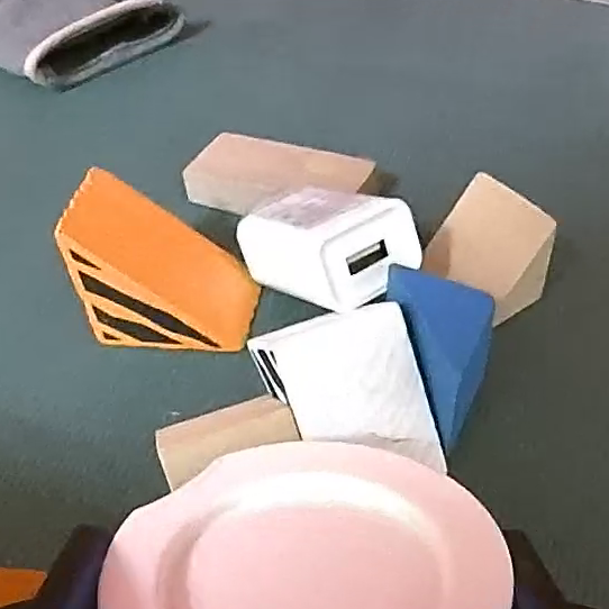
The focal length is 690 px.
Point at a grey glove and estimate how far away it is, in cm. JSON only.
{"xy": [23, 29], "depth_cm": 33.7}
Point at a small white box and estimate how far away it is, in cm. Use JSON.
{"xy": [328, 248], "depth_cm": 16.4}
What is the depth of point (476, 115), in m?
0.27
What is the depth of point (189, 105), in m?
0.28
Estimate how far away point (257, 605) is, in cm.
10.0
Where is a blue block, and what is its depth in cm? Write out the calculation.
Pixel: (447, 314)
Opposite edges: (417, 358), (491, 330)
Size in the image = √((491 − 417)² + (358 − 330)²) = 79 px
True size ≈ 1.7 cm
Depth = focal length × true size ÷ size in the image = 690 × 1.7 ÷ 79 = 14.8 cm
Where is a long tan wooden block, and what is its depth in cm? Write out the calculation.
Pixel: (497, 238)
Opposite edges: (447, 216), (544, 284)
Size in the image = √((544 − 447)² + (284 − 216)²) = 118 px
True size ≈ 3.3 cm
Depth = focal length × true size ÷ size in the image = 690 × 3.3 ÷ 118 = 19.3 cm
